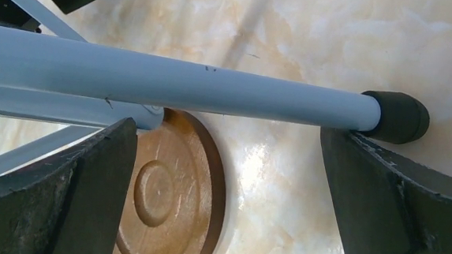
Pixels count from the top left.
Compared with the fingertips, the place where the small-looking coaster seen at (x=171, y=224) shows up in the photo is lower.
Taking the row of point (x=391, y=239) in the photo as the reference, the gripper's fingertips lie above it.
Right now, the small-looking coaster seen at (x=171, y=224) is 9.1 centimetres from the gripper tips.
